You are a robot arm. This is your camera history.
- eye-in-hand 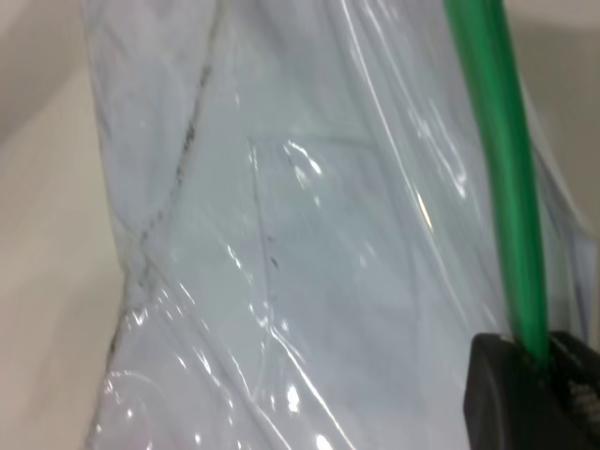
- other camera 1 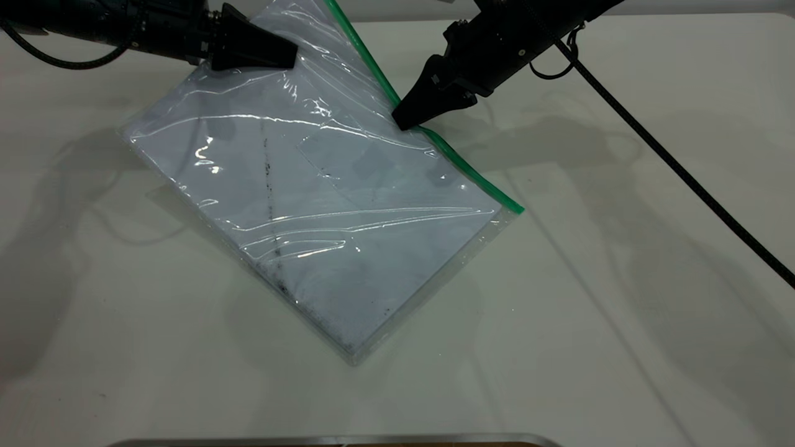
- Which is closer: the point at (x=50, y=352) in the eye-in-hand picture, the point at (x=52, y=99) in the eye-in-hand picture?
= point at (x=50, y=352) in the eye-in-hand picture
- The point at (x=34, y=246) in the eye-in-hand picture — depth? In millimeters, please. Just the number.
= 323
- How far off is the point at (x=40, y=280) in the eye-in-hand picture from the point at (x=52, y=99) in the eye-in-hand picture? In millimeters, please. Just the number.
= 111
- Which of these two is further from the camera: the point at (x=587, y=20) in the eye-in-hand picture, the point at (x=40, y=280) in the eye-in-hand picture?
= point at (x=40, y=280) in the eye-in-hand picture
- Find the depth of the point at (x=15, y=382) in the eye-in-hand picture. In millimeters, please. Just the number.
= 307
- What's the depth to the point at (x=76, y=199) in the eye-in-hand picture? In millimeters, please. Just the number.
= 311
